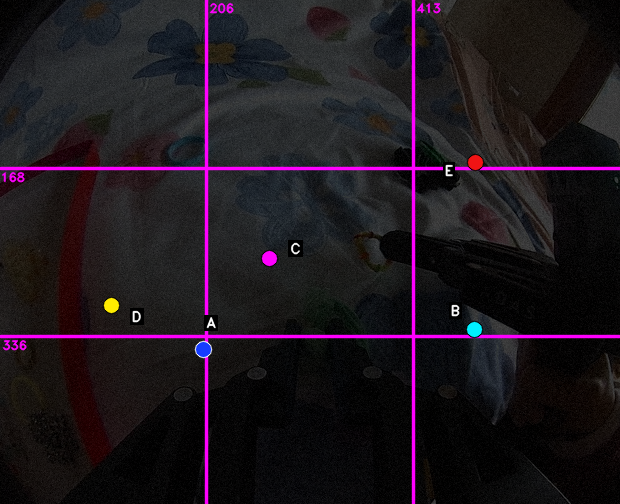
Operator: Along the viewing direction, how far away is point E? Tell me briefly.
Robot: Looks like 0.450m.
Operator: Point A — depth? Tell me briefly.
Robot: Depth: 0.110m.
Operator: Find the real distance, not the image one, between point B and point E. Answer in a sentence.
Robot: It's about 0.501m.
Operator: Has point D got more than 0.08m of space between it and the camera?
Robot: yes
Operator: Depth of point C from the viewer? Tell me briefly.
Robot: About 0.156m.
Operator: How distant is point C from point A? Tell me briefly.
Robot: Looks like 0.071m.
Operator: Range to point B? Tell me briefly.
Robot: Roughly 0.130m from the viewpoint.
